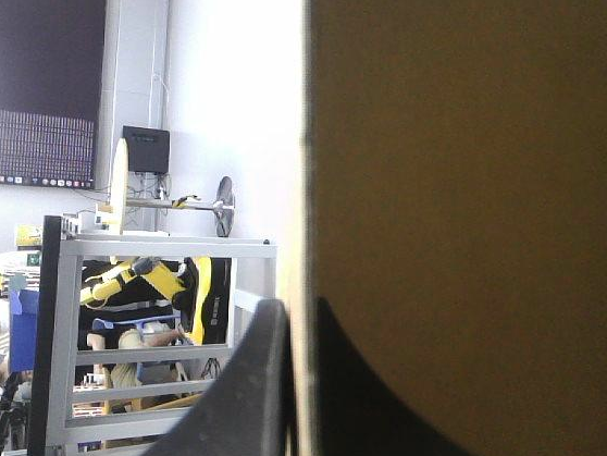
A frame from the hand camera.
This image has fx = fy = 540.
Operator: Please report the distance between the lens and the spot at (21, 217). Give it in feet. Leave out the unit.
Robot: 15.5
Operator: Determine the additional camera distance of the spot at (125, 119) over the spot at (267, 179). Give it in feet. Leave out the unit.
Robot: 6.6
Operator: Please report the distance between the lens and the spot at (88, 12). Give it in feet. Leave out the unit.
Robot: 16.1
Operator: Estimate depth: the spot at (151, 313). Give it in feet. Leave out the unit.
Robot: 15.0
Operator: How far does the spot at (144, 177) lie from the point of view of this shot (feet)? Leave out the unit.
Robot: 16.7
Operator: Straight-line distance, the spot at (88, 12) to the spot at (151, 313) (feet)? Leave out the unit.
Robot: 9.4
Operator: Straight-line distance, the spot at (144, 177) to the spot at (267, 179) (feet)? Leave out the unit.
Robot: 8.0
